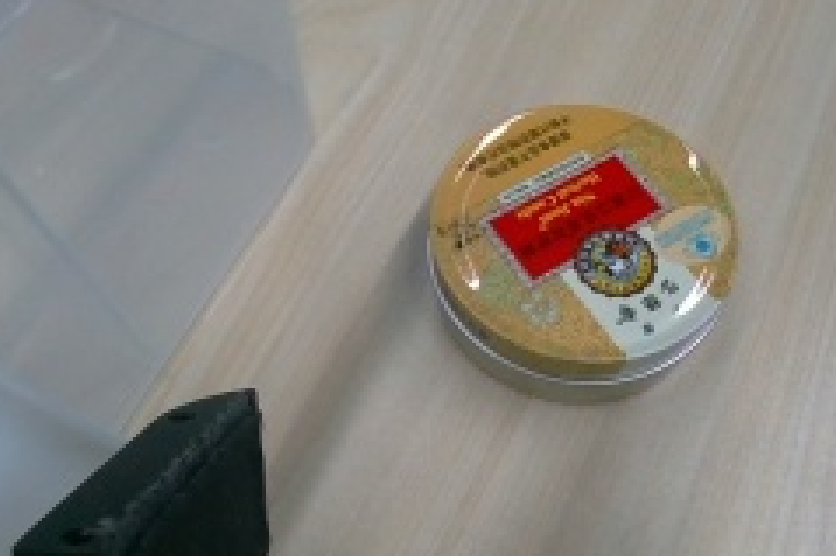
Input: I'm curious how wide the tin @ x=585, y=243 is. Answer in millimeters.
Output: 68 mm
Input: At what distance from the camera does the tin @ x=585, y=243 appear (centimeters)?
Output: 17 cm
